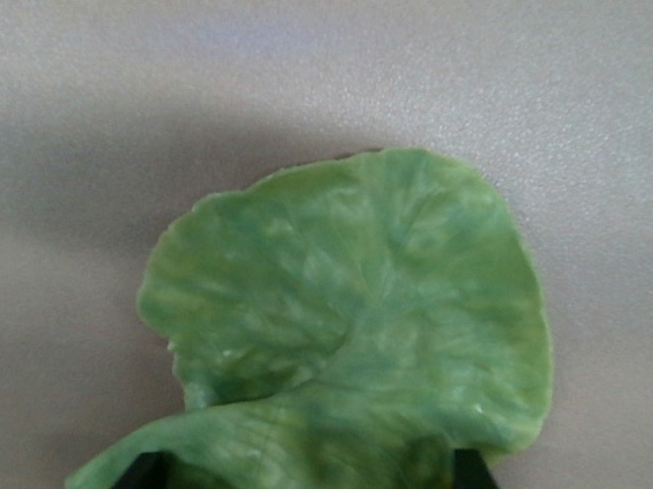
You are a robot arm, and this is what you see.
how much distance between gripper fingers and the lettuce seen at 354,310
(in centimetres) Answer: 5.8 centimetres
